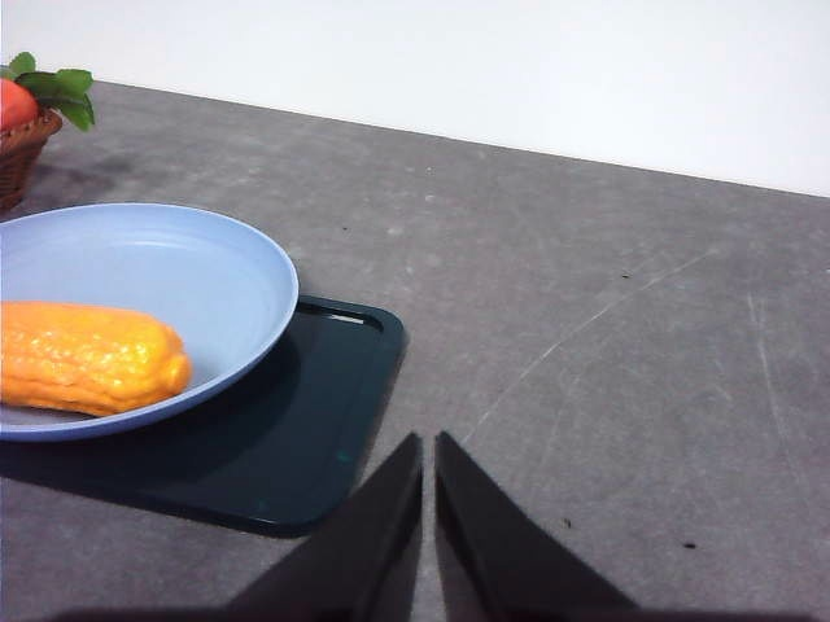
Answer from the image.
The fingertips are 11.8 cm off the tabletop.
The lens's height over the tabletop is 21.0 cm.
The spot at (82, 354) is 4.5 cm above the tabletop.
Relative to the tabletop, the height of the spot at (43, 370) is 3.8 cm.
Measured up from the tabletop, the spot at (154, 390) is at 3.3 cm.
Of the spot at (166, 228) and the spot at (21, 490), the spot at (166, 228) is higher.
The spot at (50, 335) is 4.8 cm above the tabletop.
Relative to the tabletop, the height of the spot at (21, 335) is 4.6 cm.
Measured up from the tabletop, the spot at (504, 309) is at 0.0 cm.
